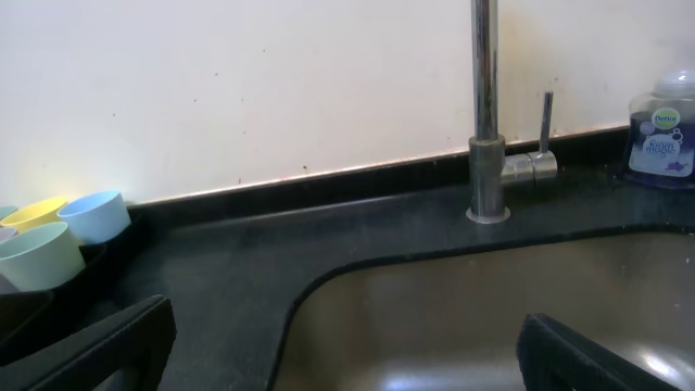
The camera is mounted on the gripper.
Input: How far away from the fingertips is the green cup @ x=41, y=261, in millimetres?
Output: Something like 443 mm.
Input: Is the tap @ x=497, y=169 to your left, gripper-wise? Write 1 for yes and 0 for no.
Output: 0
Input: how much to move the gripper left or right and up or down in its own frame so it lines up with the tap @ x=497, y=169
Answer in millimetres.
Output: In the gripper's own frame, pointing the fingers straight at the tap @ x=497, y=169 calls for a shift of 163 mm right and 82 mm down.
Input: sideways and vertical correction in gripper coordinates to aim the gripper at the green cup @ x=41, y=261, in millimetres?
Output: The gripper should go 338 mm left and 167 mm down.
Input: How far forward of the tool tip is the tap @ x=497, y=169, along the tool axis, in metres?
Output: 0.295 m in the pointing direction.
